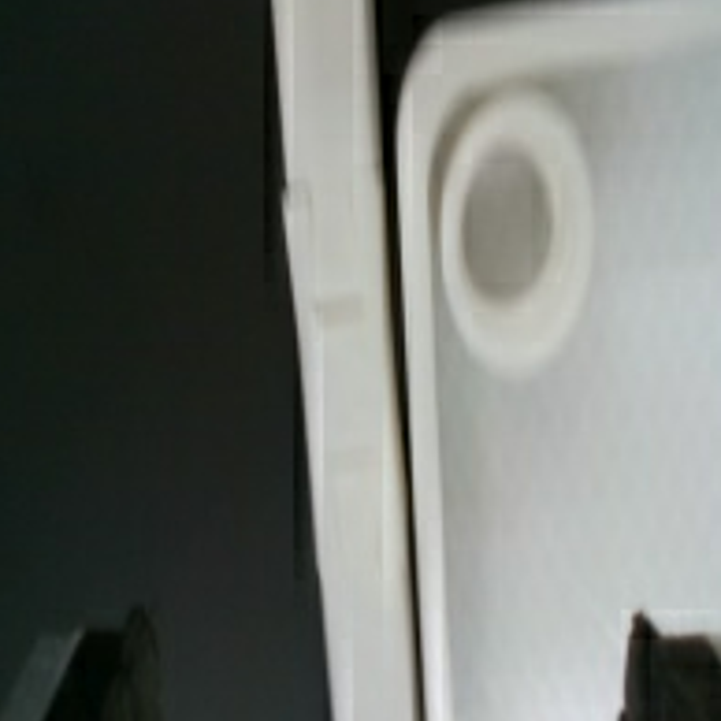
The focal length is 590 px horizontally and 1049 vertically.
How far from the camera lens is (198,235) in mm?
170

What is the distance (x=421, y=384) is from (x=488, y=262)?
27mm

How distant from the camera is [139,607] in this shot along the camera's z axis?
0.19 meters

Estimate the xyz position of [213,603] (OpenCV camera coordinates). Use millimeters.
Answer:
(-46, 43, 184)

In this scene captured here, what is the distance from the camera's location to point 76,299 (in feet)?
0.58

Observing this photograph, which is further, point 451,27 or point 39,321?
point 39,321

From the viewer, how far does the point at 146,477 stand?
0.18 metres

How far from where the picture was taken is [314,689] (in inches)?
7.22

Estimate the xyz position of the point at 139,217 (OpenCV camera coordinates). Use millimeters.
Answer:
(-65, -24, 172)

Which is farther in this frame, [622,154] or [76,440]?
[76,440]

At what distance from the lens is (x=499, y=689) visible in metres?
0.17

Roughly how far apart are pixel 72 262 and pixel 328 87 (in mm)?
91

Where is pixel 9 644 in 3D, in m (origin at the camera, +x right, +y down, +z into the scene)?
(-0.116, 0.053, 0.194)

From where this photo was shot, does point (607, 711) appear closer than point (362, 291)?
No

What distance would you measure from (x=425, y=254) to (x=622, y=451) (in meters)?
0.07

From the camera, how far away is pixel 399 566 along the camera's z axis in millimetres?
147

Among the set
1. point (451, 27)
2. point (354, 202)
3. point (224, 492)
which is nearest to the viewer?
point (354, 202)

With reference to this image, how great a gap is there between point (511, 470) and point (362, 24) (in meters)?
0.08

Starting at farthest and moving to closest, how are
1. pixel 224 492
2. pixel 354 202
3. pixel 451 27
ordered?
pixel 224 492
pixel 451 27
pixel 354 202

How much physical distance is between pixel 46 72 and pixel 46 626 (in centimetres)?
9.8

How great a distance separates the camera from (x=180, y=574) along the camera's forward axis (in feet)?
0.60

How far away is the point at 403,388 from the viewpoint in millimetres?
145
